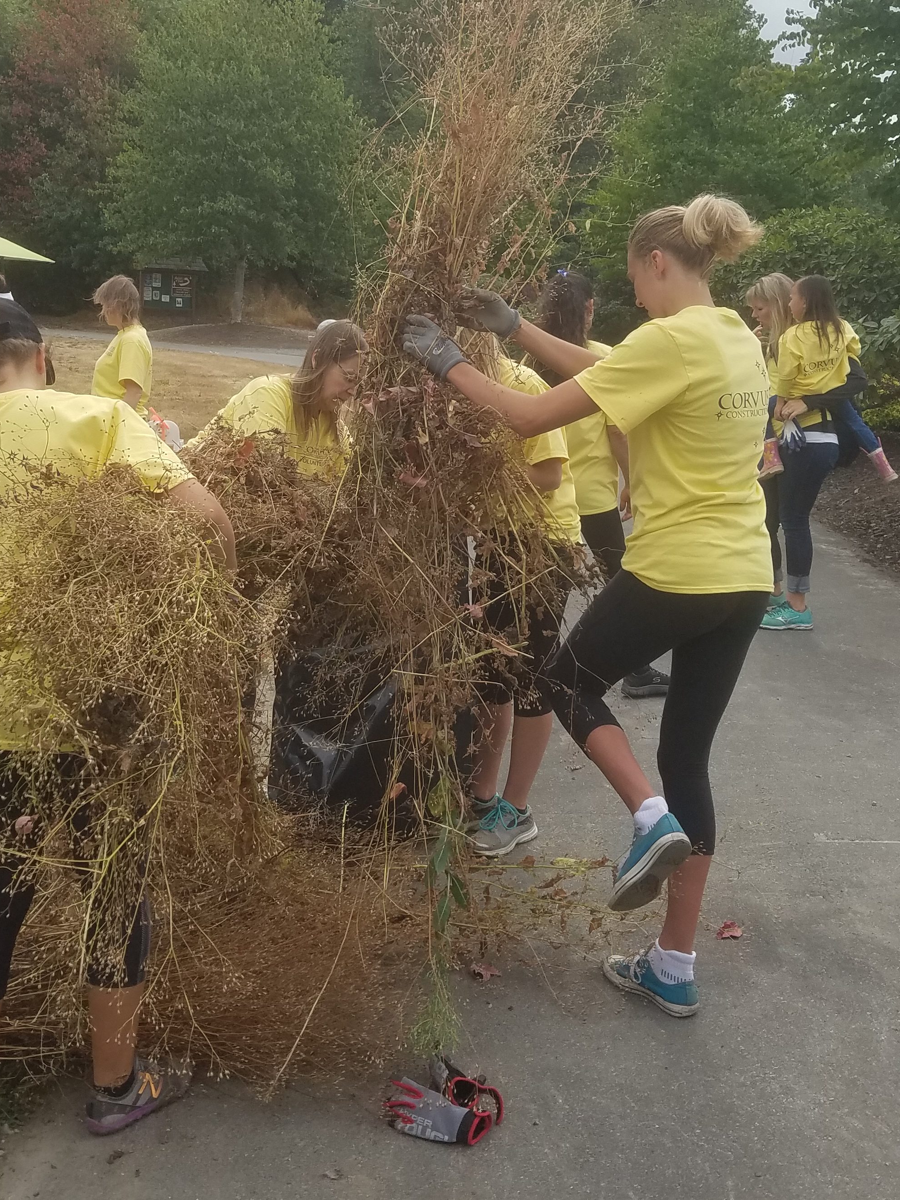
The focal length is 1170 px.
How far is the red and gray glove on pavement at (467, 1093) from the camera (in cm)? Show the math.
Endpoints: (429, 1070), (504, 1107)
True size ≈ 19.3 cm
Apparent size = √((504 − 429)² + (1107 − 1070)²) = 84 px
Distance from the camera = focal length × true size / apparent size = 1170 × 19.3 / 84 = 268.8 cm
